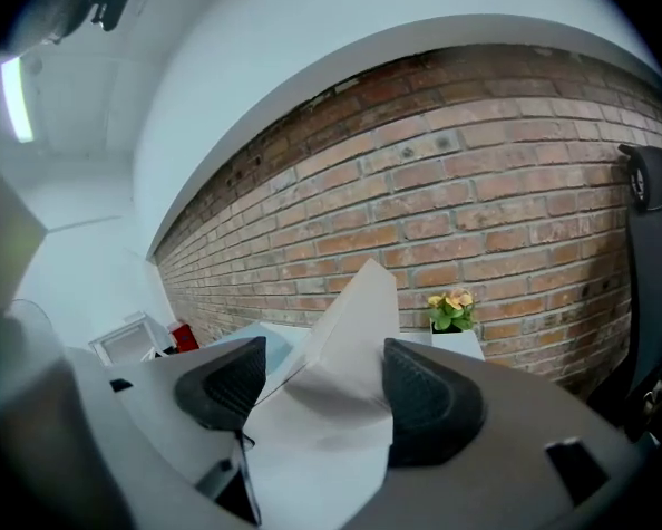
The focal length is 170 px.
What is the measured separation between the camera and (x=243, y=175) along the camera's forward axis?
55.0cm

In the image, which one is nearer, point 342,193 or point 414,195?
point 414,195

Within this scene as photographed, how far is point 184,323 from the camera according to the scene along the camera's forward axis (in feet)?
4.96

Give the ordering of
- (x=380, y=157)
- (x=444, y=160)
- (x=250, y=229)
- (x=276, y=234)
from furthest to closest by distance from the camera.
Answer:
1. (x=250, y=229)
2. (x=276, y=234)
3. (x=380, y=157)
4. (x=444, y=160)

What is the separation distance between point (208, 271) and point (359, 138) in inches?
39.55

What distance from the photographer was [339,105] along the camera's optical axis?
1.128ft

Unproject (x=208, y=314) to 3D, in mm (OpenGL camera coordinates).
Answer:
(-884, -365, -1038)

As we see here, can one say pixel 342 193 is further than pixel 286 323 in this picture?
No

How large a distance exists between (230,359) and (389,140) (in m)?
0.47

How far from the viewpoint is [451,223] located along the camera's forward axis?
32.7 cm

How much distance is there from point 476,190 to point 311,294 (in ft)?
1.75

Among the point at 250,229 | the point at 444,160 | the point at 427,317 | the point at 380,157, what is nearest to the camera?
the point at 444,160

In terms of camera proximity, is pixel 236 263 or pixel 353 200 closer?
pixel 353 200

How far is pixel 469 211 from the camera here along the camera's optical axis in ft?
0.99

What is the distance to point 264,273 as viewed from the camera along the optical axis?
2.065ft

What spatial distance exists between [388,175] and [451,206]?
0.16 meters

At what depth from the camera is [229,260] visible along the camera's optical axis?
2.376ft

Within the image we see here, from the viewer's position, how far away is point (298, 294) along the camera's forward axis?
22.76 inches

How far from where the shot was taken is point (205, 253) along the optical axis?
82.8 centimetres

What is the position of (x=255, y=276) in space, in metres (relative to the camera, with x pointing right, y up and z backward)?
(-0.311, -0.047, -0.658)

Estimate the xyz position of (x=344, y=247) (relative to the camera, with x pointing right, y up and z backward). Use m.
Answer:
(0.038, 0.049, -0.455)

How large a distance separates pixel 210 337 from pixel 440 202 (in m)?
1.73

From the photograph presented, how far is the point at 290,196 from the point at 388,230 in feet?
1.01
